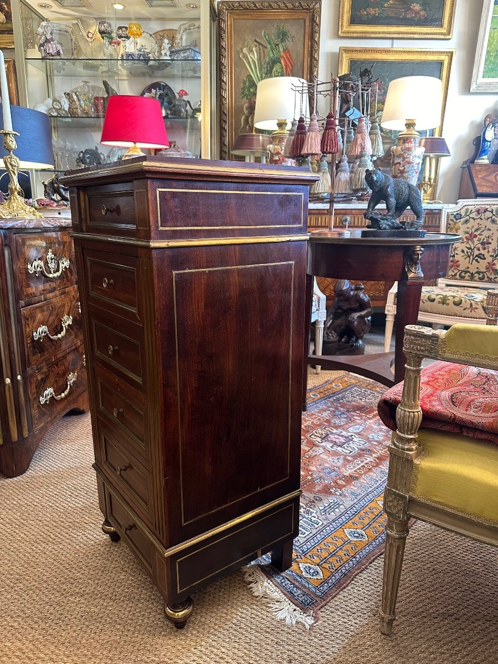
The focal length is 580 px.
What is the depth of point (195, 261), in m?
1.462
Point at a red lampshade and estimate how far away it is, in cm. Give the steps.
Location: (133, 123)
Edges: (105, 117), (165, 129)
Apparent span = √((165 − 105)² + (129 − 117)²) = 61 px
Physical span ≈ 28.7 cm
Depth = focal length × physical span / apparent span = 580 × 28.7 / 61 = 272.9 cm
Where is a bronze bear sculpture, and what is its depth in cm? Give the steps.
Location: (392, 200)
Edges: (366, 172), (418, 228)
Apparent span = √((418 − 366)² + (228 − 172)²) = 76 px
Physical span ≈ 30.9 cm
Depth = focal length × physical span / apparent span = 580 × 30.9 / 76 = 235.8 cm
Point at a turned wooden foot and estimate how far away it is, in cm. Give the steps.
Location: (392, 571)
Edges: (385, 634), (396, 519)
Apparent span = √((396 − 385)² + (634 − 519)²) = 116 px
Physical span ≈ 31.4 cm
Depth = focal length × physical span / apparent span = 580 × 31.4 / 116 = 157.0 cm
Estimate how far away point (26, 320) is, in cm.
225.0
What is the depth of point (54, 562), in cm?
188.1
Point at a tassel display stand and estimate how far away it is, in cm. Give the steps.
Location: (312, 132)
Edges: (311, 155), (316, 78)
Apparent span = √((316 − 311)² + (155 − 78)²) = 77 px
Physical span ≈ 32.2 cm
Depth = focal length × physical span / apparent span = 580 × 32.2 / 77 = 242.5 cm
